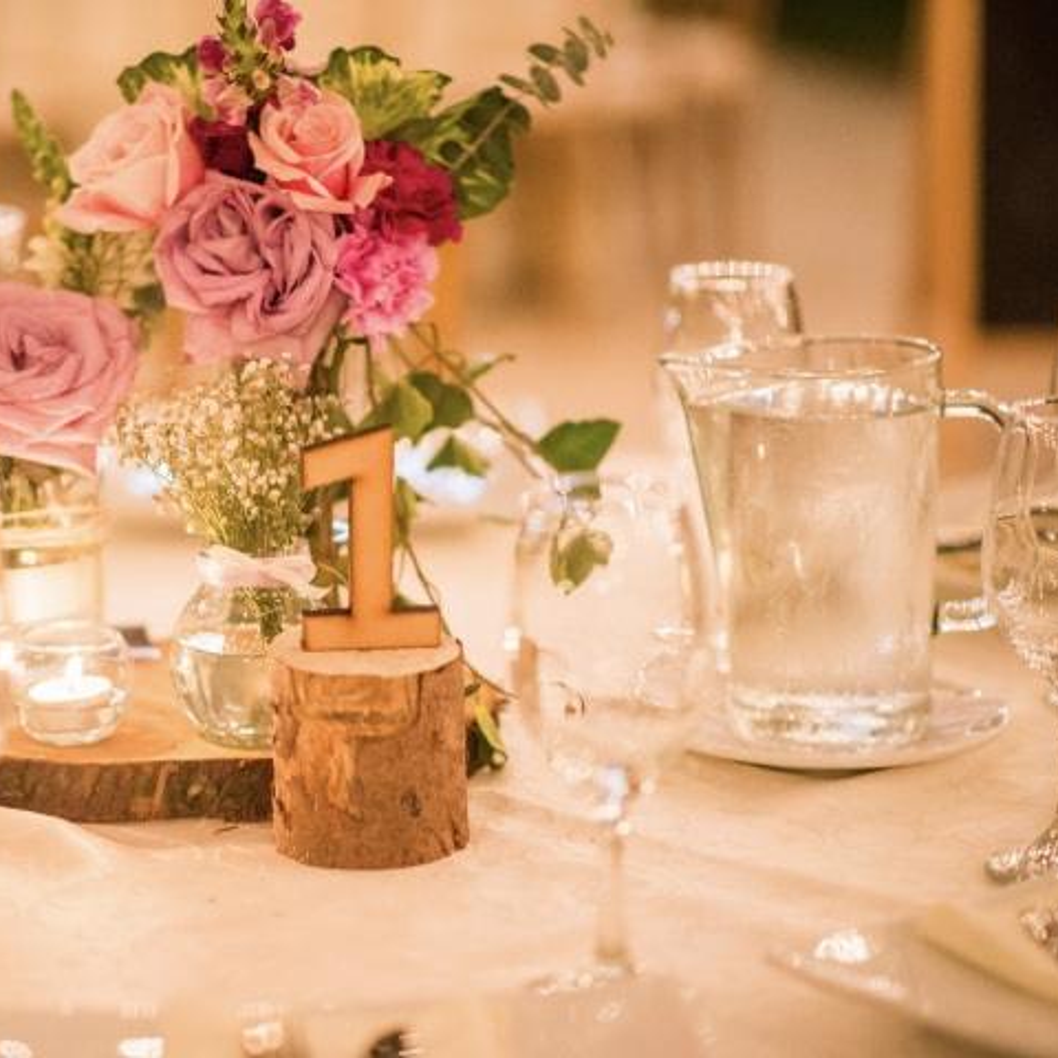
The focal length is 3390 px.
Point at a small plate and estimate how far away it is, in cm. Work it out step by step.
Pixel: (937, 741)
Opposite edges: (691, 748), (1006, 721)
Apparent size = √((1006 - 691)² + (748 - 721)²) = 316 px
Real size ≈ 14.2 cm
Distance from the camera = focal length × real size / apparent size = 3390 × 14.2 / 316 = 152.3 cm
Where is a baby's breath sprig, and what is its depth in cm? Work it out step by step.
Pixel: (232, 455)
Opposite edges: (122, 413), (300, 479)
Apparent size = √((300 - 122)² + (479 - 413)²) = 190 px
Real size ≈ 8.4 cm
Distance from the camera = focal length × real size / apparent size = 3390 × 8.4 / 190 = 149.9 cm
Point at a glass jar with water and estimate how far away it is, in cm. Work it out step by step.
Pixel: (825, 527)
Opposite edges: (807, 338), (843, 743)
Apparent size = √((843 - 807)² + (743 - 338)²) = 407 px
Real size ≈ 18.0 cm
Distance from the camera = focal length × real size / apparent size = 3390 × 18.0 / 407 = 149.9 cm
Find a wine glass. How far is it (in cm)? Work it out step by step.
Pixel: (613, 662)
Opposite edges: (609, 979), (613, 481)
Apparent size = √((613 - 609)² + (979 - 481)²) = 498 px
Real size ≈ 19.4 cm
Distance from the camera = focal length × real size / apparent size = 3390 × 19.4 / 498 = 132.1 cm
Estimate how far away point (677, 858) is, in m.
1.436
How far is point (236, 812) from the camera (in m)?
1.494
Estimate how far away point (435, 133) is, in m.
1.518
